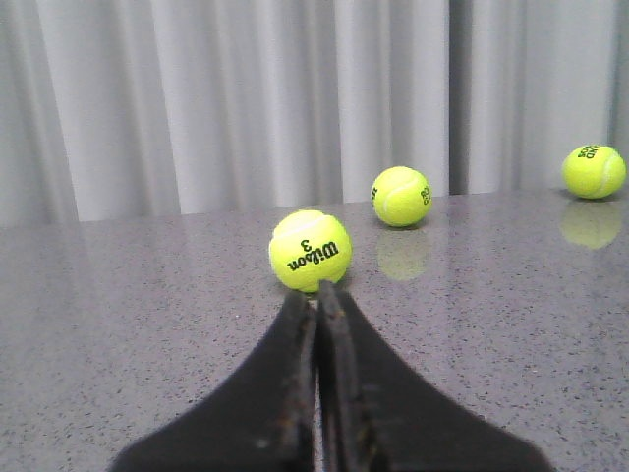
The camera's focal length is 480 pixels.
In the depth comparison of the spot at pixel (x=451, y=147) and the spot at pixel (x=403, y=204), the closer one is the spot at pixel (x=403, y=204).
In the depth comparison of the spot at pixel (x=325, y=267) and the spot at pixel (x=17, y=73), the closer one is the spot at pixel (x=325, y=267).
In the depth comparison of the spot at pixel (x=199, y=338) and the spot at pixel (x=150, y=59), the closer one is the spot at pixel (x=199, y=338).
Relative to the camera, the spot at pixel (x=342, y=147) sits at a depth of 660 millimetres.
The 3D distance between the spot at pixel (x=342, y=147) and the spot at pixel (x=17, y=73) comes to 444 millimetres.
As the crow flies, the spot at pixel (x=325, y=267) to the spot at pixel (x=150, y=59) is 417 millimetres.
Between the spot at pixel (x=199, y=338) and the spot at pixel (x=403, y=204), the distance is 270 millimetres.
